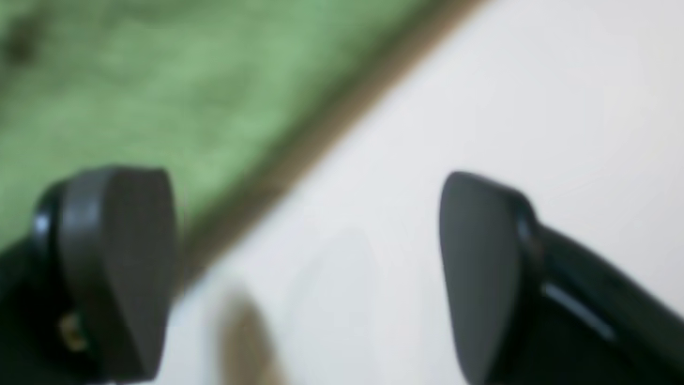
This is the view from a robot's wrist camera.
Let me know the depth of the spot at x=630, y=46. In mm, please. 147
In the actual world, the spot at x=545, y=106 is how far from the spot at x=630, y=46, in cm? 2.7
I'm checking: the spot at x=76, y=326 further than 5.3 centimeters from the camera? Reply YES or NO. YES
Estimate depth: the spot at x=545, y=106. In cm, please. 14.6
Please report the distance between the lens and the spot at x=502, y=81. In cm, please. 14.7
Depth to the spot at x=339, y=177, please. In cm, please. 14.8
